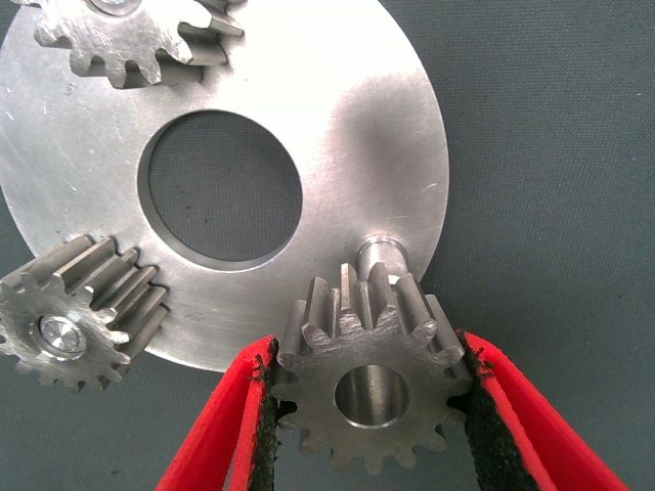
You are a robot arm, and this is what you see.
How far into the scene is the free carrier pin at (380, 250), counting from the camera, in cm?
About 12 centimetres

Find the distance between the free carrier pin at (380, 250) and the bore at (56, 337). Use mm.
About 98 millimetres

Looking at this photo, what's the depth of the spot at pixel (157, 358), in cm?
About 15 centimetres

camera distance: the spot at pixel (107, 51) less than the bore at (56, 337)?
Yes

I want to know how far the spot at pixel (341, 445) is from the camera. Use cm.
About 9 centimetres

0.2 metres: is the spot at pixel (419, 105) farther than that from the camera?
No

